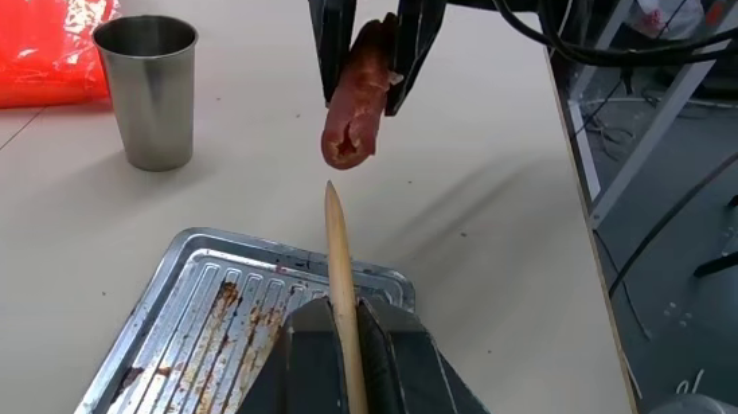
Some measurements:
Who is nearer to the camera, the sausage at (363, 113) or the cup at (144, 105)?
sausage
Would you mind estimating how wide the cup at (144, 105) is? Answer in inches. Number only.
1.9
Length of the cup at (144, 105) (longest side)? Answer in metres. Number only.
0.095
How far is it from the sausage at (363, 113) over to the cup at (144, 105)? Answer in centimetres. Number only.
21.9
